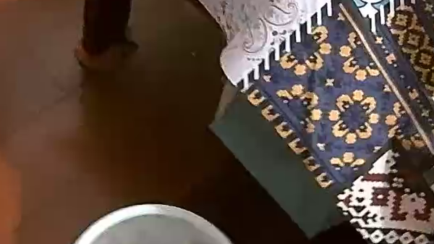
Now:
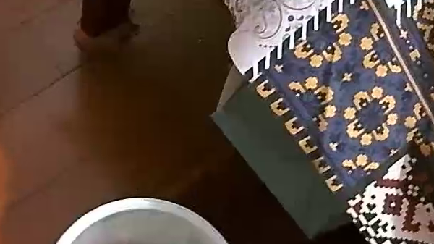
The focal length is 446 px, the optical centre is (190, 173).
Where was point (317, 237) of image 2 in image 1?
[316, 236]
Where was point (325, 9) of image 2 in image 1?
[305, 23]
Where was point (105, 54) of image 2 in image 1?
[107, 72]
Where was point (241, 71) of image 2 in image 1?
[233, 82]
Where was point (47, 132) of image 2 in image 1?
[55, 148]
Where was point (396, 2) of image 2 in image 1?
[370, 12]
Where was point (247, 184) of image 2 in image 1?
[247, 190]
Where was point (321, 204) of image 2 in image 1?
[317, 203]
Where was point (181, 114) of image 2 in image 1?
[181, 126]
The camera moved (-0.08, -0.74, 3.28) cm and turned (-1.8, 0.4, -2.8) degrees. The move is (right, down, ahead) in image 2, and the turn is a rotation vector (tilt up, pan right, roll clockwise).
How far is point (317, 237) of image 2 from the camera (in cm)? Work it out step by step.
In image 1: (316, 236)
Lens distortion: too large to triangulate
Estimated depth: about 64.5 cm
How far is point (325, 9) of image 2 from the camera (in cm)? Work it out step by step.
In image 1: (305, 23)
Lens distortion: too large to triangulate
Estimated depth: about 25.2 cm
